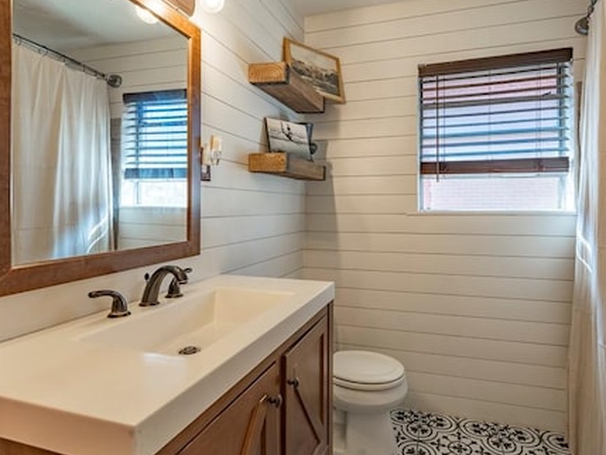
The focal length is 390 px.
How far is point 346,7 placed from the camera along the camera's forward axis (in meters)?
2.35

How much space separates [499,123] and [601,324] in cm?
117

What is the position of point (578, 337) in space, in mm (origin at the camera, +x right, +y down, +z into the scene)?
(1358, 535, 1900)

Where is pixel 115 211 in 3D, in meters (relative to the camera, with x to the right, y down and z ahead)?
(-0.56, -0.05, 1.22)

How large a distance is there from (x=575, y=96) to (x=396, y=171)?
1.01m

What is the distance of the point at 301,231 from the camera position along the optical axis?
8.36ft

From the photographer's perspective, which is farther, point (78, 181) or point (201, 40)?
point (201, 40)

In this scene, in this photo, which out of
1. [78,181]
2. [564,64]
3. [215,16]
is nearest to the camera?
[78,181]

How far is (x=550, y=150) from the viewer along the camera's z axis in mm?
2090

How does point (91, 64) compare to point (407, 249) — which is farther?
point (407, 249)

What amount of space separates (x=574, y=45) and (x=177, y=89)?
2.02 meters

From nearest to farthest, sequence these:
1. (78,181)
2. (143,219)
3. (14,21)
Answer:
(14,21)
(78,181)
(143,219)

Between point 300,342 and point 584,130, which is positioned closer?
point 300,342

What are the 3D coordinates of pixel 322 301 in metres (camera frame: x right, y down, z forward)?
(0.07, 0.25, 1.39)

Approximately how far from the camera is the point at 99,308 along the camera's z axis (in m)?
1.15

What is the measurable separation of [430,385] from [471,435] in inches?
12.6

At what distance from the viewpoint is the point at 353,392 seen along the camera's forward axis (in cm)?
189

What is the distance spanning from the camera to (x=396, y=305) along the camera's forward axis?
2.38 meters

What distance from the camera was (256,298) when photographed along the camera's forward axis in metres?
1.41

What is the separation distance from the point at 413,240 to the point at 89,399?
6.40 ft

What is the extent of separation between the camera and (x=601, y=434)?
1658mm

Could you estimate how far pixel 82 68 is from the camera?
1.11 m

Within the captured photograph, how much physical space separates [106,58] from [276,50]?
1.15 metres
